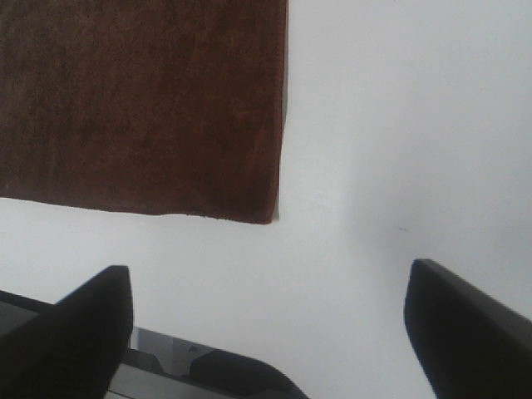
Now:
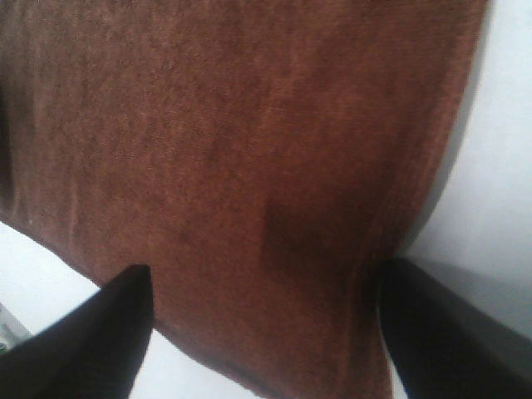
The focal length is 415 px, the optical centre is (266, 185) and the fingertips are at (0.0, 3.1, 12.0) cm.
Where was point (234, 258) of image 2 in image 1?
[181, 143]
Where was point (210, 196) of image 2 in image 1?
[162, 111]
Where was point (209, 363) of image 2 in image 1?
[171, 213]
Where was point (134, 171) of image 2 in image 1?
[105, 114]
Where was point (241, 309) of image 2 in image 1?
[187, 172]
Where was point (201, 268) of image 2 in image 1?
[159, 158]
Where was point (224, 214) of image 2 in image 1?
[171, 118]
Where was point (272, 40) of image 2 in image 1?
[194, 14]
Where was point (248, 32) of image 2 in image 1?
[180, 12]
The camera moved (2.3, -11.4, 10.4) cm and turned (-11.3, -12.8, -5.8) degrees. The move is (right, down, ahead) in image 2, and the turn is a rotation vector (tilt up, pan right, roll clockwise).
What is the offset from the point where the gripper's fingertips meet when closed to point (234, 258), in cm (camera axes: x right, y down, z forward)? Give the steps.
Match in image 1: (181, 143)
Lens distortion: small
Without the rotation = (181, 143) rotated by (11.3, 12.8, 5.8) degrees = (282, 55)
Parallax in y = 55 - 258 = -203 px
Pixels from centre = 55 - 185 = -130 px
Depth = (focal length · move down - pixels from centre · move ahead) / parallax = (415 · (-11.4) - (-130) · 10.4) / (-203) = (-4731 - (-1352)) / (-203) = -3379 / (-203) = 16.6 cm
Right of the camera = (x - centre x) · depth / focal length = (234 - 266) · 16.6 / 415 = -1.3 cm
Down from the camera = (y - centre y) · depth / focal length = (258 - 185) · 16.6 / 415 = 2.9 cm
From the fingertips = (right, down, depth) - fingertips = (-1.3, 2.9, 16.6) - (0.0, 3.1, 12.0) = (-1.3, -0.2, 4.6) cm
Would closing now pinch that exact spot? no
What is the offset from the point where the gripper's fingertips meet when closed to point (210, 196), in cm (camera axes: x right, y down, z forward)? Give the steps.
Match in image 1: (162, 111)
Lens distortion: small
Without the rotation = (162, 111) rotated by (11.3, 12.8, 5.8) degrees = (266, 20)
Parallax in y = 20 - 196 = -176 px
Pixels from centre = 20 - 185 = -165 px
Depth = (focal length · move down - pixels from centre · move ahead) / parallax = (415 · (-11.4) - (-165) · 10.4) / (-176) = (-4731 - (-1716)) / (-176) = -3015 / (-176) = 17.1 cm
Right of the camera = (x - centre x) · depth / focal length = (210 - 266) · 17.1 / 415 = -2.3 cm
Down from the camera = (y - centre y) · depth / focal length = (196 - 185) · 17.1 / 415 = 0.5 cm
From the fingertips = (right, down, depth) - fingertips = (-2.3, 0.5, 17.1) - (0.0, 3.1, 12.0) = (-2.3, -2.6, 5.1) cm
Would closing now pinch that exact spot? no
